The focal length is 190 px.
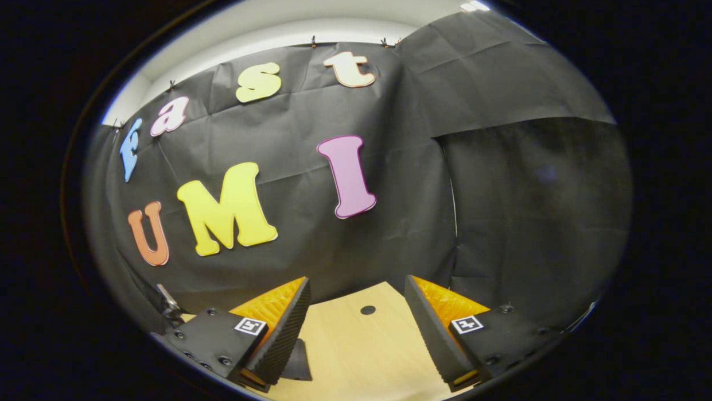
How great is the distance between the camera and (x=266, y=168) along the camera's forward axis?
65.7 cm

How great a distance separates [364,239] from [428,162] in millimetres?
510

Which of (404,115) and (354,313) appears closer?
(354,313)

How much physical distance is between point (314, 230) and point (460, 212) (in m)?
0.711

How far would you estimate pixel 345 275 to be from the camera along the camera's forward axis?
2.407 feet

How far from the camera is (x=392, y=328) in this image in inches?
17.68

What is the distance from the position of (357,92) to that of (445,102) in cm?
45.7

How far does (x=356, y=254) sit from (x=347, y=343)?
420 mm

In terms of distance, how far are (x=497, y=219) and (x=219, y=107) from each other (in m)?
1.442

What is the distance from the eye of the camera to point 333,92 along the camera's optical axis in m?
0.768

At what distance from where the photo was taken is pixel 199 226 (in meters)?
0.543

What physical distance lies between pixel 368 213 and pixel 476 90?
87.7 centimetres

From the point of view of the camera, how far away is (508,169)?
60.5 centimetres

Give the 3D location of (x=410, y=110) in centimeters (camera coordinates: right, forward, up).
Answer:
(28.7, 84.2, 54.2)

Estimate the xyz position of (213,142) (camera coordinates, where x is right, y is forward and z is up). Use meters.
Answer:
(-0.614, 0.577, 0.288)

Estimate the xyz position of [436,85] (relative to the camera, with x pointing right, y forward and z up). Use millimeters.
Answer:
(434, 740, 709)

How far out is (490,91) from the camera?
54.3 centimetres

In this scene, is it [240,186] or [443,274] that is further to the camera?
[443,274]

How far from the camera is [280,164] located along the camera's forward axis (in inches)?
26.61

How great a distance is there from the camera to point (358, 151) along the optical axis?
2.493ft
